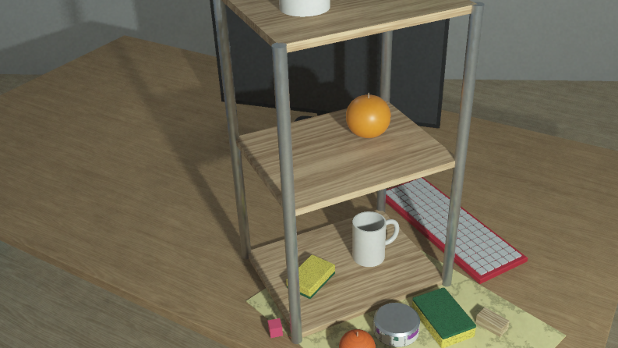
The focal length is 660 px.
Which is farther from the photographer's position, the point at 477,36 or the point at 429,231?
the point at 429,231

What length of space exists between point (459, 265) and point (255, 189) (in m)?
0.539

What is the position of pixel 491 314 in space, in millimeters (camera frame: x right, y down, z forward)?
(341, 263, 1236)

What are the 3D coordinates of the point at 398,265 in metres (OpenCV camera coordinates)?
(0.186, 0.190, 1.370)

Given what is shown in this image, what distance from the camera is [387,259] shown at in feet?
4.551

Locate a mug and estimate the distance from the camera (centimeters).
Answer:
(371,241), 133.2 centimeters

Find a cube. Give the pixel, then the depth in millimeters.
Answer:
(275, 328), 1225 millimeters

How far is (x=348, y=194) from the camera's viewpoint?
110.2 centimetres

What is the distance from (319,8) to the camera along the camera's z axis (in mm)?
995

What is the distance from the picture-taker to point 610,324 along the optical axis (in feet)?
4.069

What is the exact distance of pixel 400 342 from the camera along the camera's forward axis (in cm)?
119.6

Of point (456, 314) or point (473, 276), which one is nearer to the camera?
point (456, 314)

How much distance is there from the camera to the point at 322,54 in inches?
67.03

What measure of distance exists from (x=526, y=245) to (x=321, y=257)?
17.64 inches

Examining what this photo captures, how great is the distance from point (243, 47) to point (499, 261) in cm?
86.6

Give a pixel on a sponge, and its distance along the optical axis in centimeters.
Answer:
[314,275], 131.7 centimeters

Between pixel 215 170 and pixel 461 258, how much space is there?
68.1 cm

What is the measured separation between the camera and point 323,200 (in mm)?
1085

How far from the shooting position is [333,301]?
4.235ft

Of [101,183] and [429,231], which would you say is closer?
[429,231]
